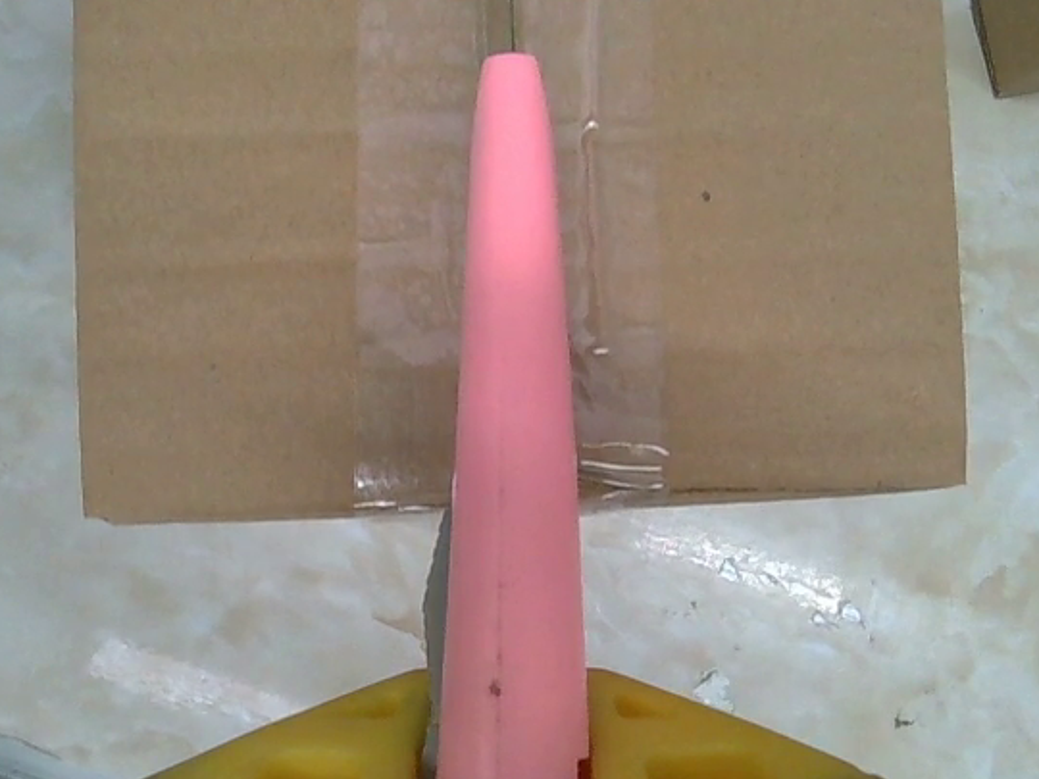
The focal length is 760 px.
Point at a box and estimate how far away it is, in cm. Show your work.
Location: (208, 245)
Endpoints: (77, 240), (954, 221)
Size in the image = sqrt((954 - 77)^2 + (240 - 221)^2) = 877 px
Physical size: about 12.8 cm
Distance from the camera = focal length * physical size / size in the image = 760 * 12.8 / 877 = 11.1 cm
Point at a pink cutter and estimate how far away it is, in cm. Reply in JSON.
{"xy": [506, 341], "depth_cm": 7.1}
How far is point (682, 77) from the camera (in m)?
0.111
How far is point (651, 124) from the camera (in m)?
0.110
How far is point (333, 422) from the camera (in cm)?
10.6
